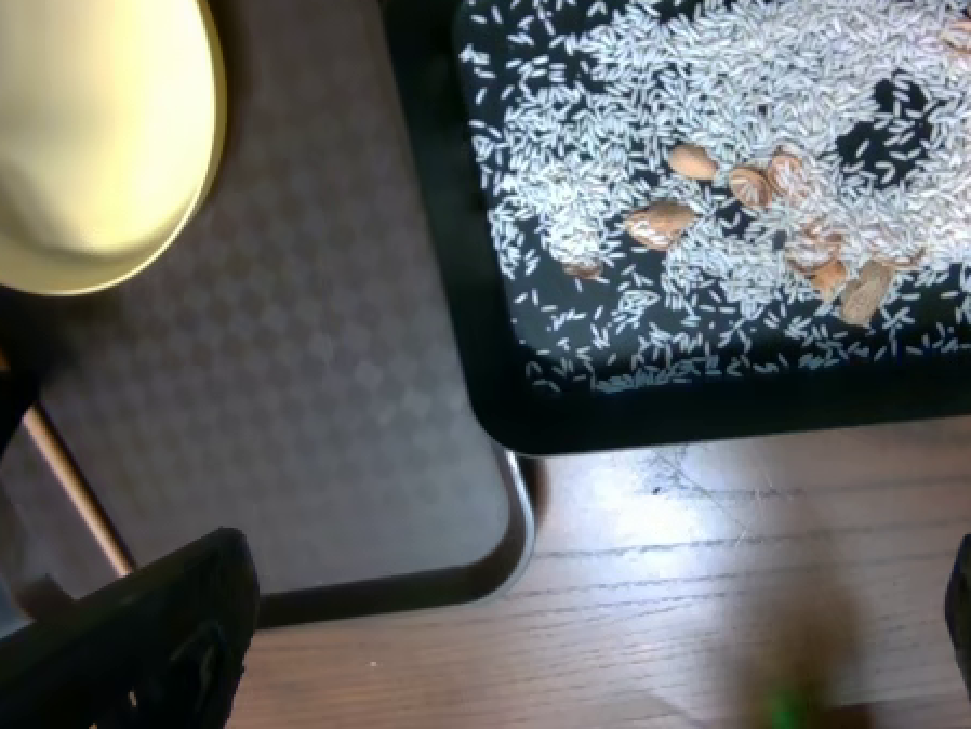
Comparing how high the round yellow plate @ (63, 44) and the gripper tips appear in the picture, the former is higher.
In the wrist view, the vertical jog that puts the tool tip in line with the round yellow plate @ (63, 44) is 6.1 centimetres up.
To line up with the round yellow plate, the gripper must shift left.
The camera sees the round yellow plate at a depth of 29.5 centimetres.
